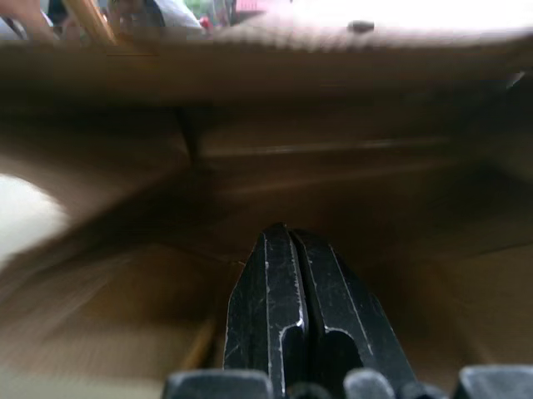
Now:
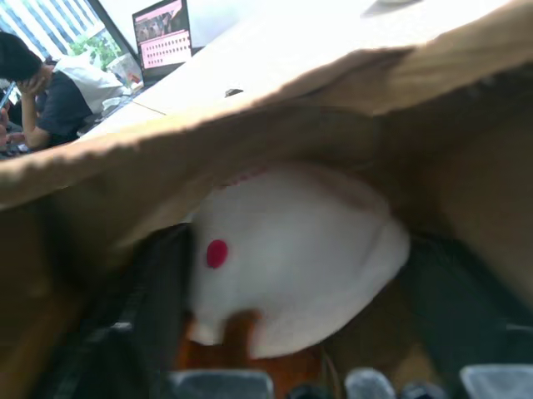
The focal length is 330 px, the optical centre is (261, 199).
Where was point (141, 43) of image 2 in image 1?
out of view
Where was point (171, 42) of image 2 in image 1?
out of view
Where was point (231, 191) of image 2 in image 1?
out of view
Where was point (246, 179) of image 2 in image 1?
out of view
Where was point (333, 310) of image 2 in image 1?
out of view
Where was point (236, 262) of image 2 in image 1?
out of view
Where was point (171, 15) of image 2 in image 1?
out of view
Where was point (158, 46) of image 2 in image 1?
out of view
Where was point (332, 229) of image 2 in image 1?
out of view
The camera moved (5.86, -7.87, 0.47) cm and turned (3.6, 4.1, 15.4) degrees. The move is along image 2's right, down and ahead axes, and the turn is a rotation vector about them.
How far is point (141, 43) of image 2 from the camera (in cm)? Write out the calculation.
Same point in image 1: out of view, so can't triangulate
Depth ≈ 105.8 cm
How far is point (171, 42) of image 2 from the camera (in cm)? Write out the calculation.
Same point in image 1: out of view, so can't triangulate
Depth ≈ 96.1 cm
